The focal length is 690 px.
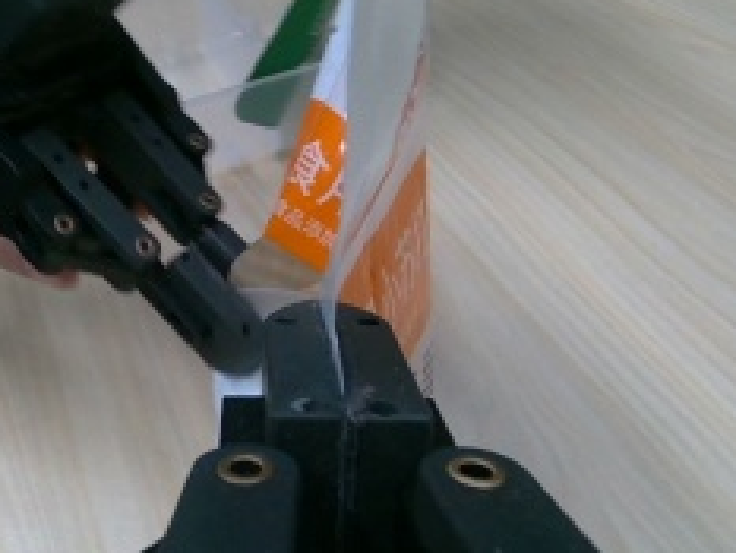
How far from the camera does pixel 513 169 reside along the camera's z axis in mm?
354

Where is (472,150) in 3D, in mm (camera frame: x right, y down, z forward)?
(51, -64, 366)

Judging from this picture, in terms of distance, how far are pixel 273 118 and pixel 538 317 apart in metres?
0.16

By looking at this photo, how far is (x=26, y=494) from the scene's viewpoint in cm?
23.1

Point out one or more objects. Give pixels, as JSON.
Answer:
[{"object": "film", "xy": [374, 127]}]

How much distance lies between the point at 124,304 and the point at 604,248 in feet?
0.69

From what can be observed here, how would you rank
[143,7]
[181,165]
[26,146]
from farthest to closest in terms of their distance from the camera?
[143,7]
[181,165]
[26,146]

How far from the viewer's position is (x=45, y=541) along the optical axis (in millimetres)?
219

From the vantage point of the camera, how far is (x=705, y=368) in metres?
0.27

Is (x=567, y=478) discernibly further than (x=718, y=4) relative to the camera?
No

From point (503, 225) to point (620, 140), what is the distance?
0.09 metres

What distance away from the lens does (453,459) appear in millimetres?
74

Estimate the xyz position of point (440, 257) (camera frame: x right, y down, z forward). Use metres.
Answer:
(0.031, -0.008, 0.312)

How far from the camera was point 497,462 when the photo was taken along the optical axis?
0.07m

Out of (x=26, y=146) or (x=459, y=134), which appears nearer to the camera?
(x=26, y=146)

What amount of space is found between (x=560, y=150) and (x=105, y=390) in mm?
247

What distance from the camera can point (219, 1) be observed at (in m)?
0.42

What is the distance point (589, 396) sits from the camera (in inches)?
10.32
